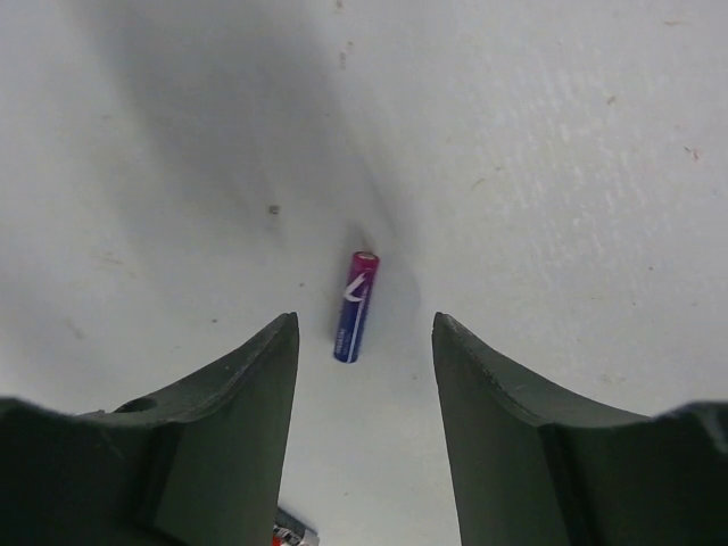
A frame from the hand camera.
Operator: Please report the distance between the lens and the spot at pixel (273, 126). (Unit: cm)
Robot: About 15.5 cm
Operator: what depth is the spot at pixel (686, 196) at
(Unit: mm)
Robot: About 151 mm
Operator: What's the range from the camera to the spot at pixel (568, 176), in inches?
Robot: About 6.0 in
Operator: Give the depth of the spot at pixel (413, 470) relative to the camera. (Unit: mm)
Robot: About 197 mm
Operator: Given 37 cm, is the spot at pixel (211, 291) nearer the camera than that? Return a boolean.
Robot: True
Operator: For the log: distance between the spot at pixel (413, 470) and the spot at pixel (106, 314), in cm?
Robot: About 14.8 cm
